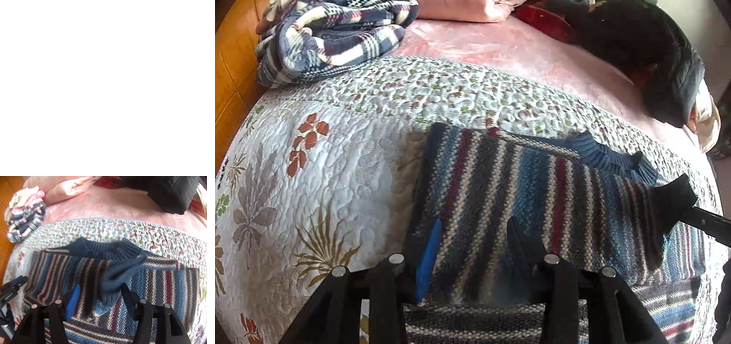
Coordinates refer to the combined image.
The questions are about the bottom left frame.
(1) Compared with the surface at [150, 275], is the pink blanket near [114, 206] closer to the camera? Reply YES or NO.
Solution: NO.
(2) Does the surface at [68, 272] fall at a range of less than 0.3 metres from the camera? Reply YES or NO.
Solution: YES.
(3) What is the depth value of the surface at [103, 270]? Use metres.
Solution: Roughly 0.18 metres.
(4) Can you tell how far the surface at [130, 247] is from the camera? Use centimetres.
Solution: Roughly 20 centimetres.
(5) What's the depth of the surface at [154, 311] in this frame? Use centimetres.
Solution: Roughly 6 centimetres.
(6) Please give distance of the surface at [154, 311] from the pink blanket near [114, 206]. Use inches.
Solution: Roughly 15 inches.
